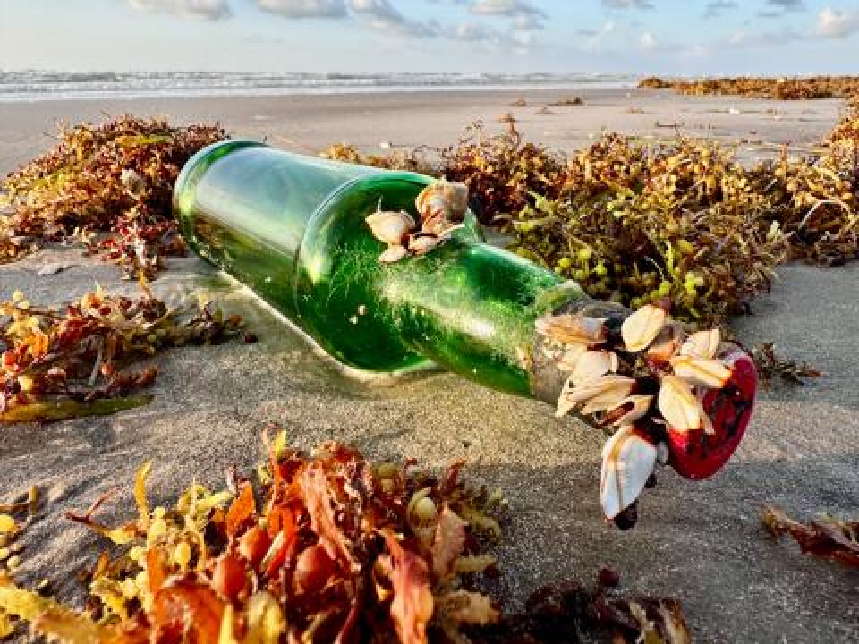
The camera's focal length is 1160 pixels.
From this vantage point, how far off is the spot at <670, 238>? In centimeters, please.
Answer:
52.8 centimeters
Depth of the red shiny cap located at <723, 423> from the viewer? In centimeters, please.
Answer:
29.6 centimeters
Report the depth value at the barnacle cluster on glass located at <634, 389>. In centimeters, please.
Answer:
29.2 centimeters
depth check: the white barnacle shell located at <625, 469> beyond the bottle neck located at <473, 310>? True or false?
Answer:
false
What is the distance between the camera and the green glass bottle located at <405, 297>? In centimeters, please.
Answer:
39.2 centimeters
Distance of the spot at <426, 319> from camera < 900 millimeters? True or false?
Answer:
true
